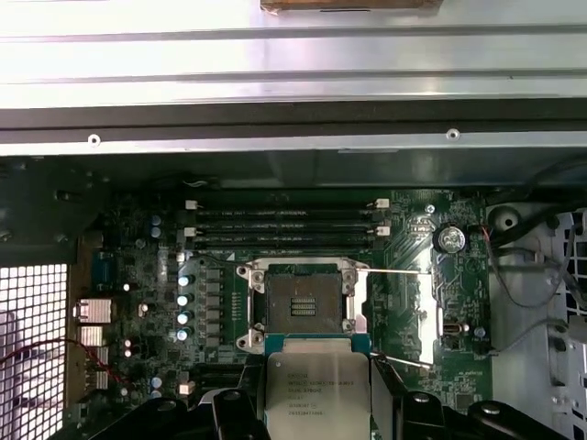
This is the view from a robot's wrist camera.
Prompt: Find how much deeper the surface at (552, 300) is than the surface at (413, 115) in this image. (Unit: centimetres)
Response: 15.5 centimeters

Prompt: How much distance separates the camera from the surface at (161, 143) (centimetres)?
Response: 13.8 centimeters

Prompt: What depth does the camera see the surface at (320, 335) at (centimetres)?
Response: 15.8 centimeters

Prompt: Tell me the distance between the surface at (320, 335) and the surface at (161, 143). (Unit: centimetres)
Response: 10.3 centimeters

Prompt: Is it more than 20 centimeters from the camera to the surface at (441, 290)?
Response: yes

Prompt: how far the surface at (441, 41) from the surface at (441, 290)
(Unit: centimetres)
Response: 21.1 centimeters

